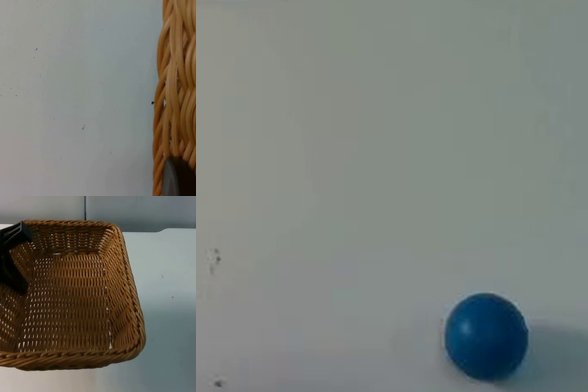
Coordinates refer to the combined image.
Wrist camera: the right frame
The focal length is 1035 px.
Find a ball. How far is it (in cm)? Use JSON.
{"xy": [486, 336], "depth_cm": 50.5}
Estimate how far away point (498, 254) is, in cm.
58.6
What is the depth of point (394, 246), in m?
0.59
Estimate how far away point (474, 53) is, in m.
0.69
